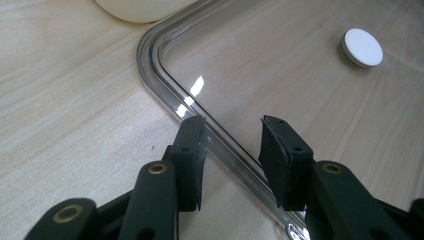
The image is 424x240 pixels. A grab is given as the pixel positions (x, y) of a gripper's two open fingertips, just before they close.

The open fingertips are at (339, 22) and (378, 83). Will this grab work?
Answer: Yes

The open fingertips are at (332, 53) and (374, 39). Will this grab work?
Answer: Yes

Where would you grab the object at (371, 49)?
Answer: [[334, 26], [382, 77]]

